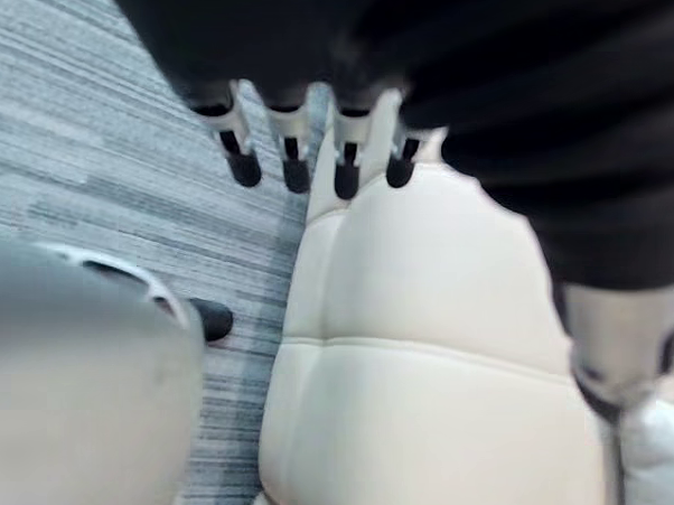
(1) depth check: the spot at pixel 122,66 vs the spot at pixel 461,261, which is farther
Solution: The spot at pixel 122,66
(2) Could you figure out which of the spot at pixel 93,43 and the spot at pixel 541,482 is farther away?
Solution: The spot at pixel 93,43
(3) Depth of the spot at pixel 234,208 from the viewer? In inches, please.
Solution: Approx. 23.3 in
(4) So how far is the spot at pixel 652,326 from the spot at pixel 234,208? In inches, please.
Solution: Approx. 22.6 in
(5) I'm wondering how far the spot at pixel 122,66 is from the spot at pixel 541,482. In inches, please.
Solution: Approx. 30.1 in
